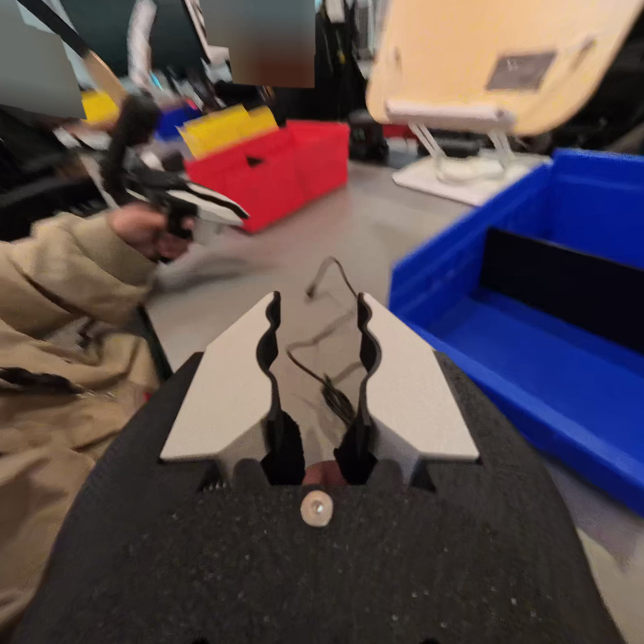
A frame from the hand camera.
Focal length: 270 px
Depth-wise, the spot at [120, 61] exceeds the spot at [87, 450] by 241.4 centimeters.
In the comparison between the spot at [110, 334] and the spot at [305, 111], the closer to the camera is the spot at [110, 334].
The distance between the lens and the spot at [157, 132] is 140.0 centimeters.
